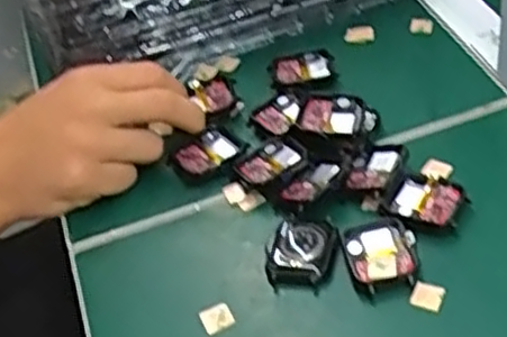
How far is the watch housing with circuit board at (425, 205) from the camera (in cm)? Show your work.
Edge pixels: (386, 198), (455, 227)
Real size ≈ 4.4 cm
Apparent size = √((455 − 386)² + (227 − 198)²) = 75 px
Focal length ≈ 780 px
Depth = focal length × real size / apparent size = 780 × 4.4 / 75 = 45.8 cm
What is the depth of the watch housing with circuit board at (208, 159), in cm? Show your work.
Edge pixels: (180, 178), (228, 131)
Real size ≈ 4.4 cm
Apparent size = √((228 − 180)² + (178 − 131)²) = 67 px
Depth = focal length × real size / apparent size = 780 × 4.4 / 67 = 51.2 cm
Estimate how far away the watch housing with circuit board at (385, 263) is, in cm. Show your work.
Edge pixels: (387, 217), (410, 289)
Real size ≈ 4.2 cm
Apparent size = √((410 − 387)² + (289 − 217)²) = 76 px
Depth = focal length × real size / apparent size = 780 × 4.2 / 76 = 43.1 cm
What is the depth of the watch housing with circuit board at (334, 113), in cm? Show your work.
Edge pixels: (296, 121), (363, 121)
Real size ≈ 4.3 cm
Apparent size = 363 − 296 = 67 px
Depth = focal length × real size / apparent size = 780 × 4.3 / 67 = 50.1 cm
